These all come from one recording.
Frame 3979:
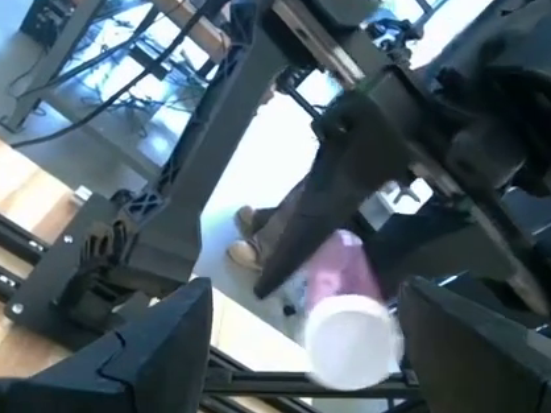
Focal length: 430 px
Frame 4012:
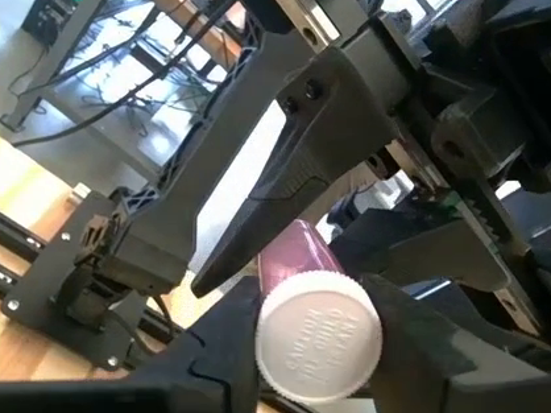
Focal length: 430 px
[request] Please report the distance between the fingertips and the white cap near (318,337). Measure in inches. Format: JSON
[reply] {"estimate_in": 1.1}
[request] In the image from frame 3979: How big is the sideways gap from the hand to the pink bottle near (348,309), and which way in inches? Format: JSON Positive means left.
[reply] {"left_in": -0.4}
